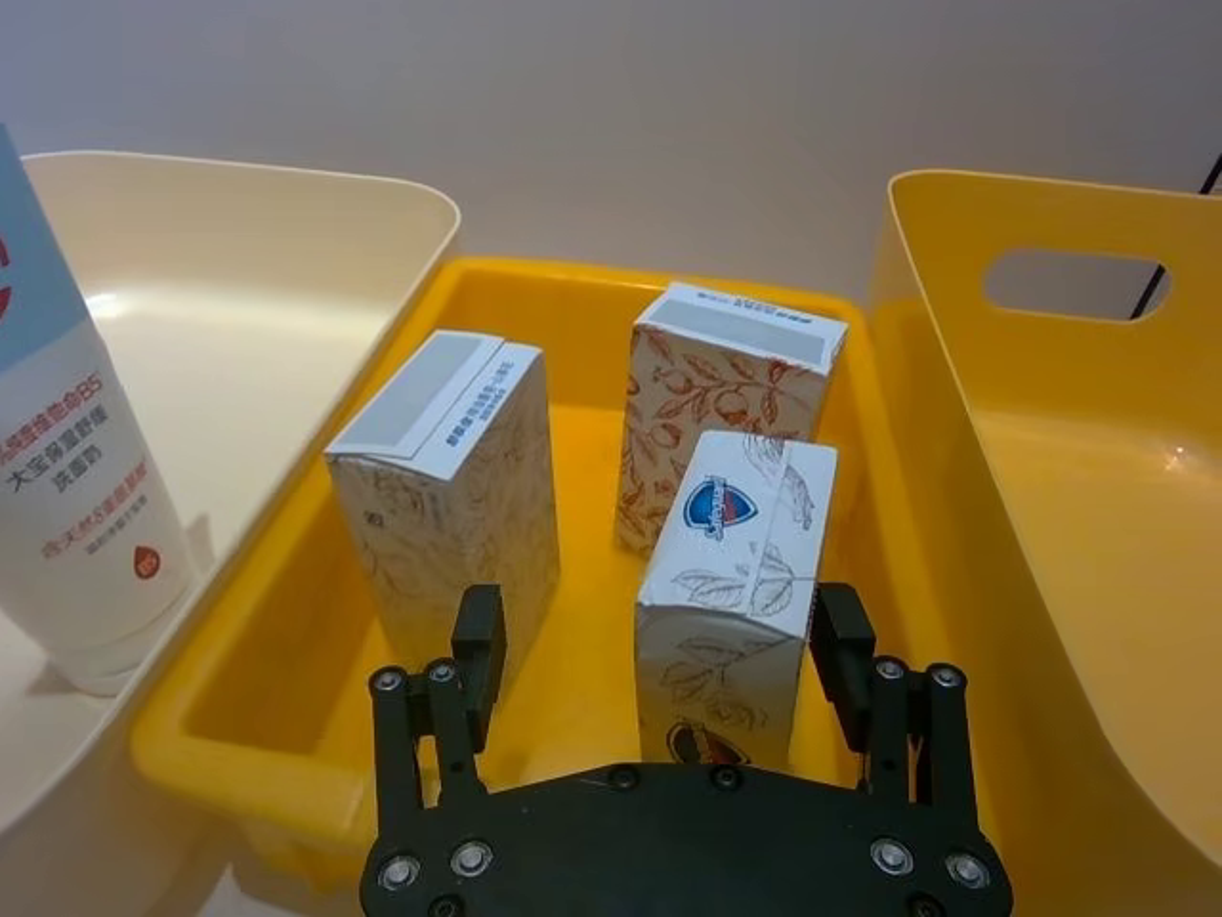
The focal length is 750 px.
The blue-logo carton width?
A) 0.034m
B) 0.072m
A

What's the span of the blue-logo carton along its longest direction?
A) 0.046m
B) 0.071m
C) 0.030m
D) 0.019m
B

